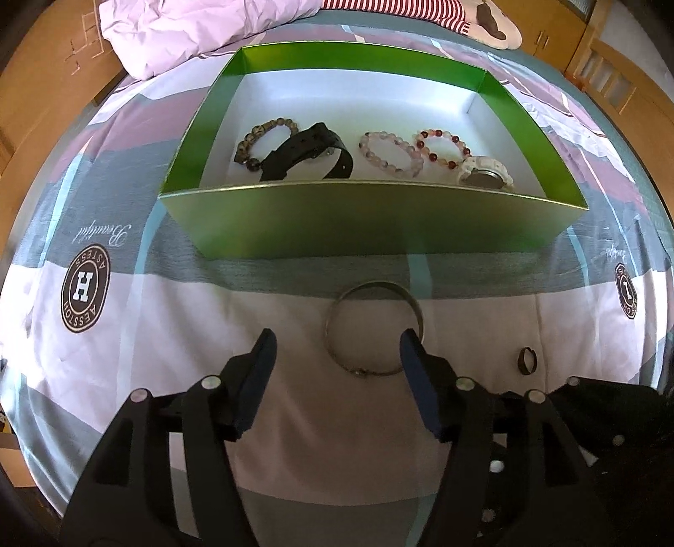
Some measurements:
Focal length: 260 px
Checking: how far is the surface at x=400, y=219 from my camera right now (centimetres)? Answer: In this image, the depth of the surface at x=400, y=219 is roughly 13.2 centimetres.
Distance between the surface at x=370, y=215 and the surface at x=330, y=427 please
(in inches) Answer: Measured in 3D, the distance from the surface at x=370, y=215 to the surface at x=330, y=427 is 4.7 inches.
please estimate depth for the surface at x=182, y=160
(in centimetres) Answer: In this image, the depth of the surface at x=182, y=160 is roughly 11.5 centimetres.
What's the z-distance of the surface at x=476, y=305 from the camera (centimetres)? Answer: The surface at x=476, y=305 appears at a camera distance of 16.2 centimetres.
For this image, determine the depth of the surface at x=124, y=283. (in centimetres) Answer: From the lens, the surface at x=124, y=283 is about 15.0 centimetres away.
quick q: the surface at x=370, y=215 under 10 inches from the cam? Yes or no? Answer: Yes.
